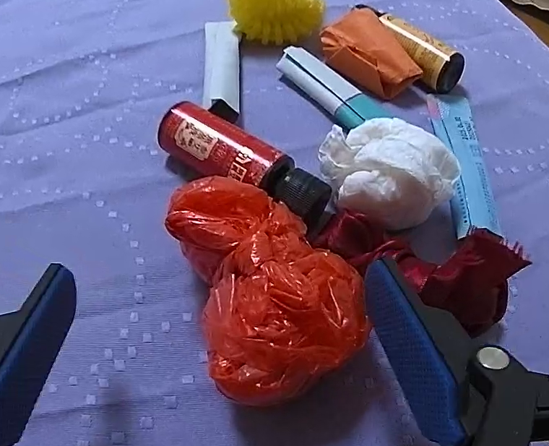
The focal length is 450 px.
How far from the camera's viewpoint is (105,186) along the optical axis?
0.573 ft

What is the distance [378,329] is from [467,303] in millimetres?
33

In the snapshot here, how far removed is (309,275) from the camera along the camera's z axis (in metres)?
0.11

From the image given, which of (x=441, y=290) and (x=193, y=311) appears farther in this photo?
(x=193, y=311)

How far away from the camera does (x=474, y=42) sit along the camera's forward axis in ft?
0.80

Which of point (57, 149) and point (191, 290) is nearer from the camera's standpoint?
point (191, 290)

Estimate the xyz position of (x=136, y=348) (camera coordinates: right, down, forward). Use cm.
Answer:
(-4.4, 4.3, 13.9)

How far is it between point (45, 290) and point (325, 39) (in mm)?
186

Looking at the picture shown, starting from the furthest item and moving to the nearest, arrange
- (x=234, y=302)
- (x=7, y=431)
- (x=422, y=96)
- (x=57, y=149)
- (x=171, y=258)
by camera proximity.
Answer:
1. (x=422, y=96)
2. (x=57, y=149)
3. (x=171, y=258)
4. (x=234, y=302)
5. (x=7, y=431)

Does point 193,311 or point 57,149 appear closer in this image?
point 193,311

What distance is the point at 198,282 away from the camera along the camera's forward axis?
0.505 feet

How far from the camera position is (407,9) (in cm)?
26.0

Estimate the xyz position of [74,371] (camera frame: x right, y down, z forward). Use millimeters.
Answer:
(-65, 52, 132)

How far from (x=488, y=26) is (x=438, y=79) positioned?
3.90 inches

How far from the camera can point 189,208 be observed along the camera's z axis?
0.13m

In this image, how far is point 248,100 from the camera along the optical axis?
0.21 metres

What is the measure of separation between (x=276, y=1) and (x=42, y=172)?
0.485 ft

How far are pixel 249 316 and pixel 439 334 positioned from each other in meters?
0.04

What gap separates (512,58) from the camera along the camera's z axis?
0.23 metres

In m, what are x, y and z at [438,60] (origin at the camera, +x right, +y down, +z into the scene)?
(0.084, -0.077, 0.199)

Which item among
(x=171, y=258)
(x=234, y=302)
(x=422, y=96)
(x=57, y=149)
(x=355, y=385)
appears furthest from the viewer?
(x=422, y=96)

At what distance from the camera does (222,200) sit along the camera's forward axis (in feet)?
0.42

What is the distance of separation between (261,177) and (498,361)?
0.10 m
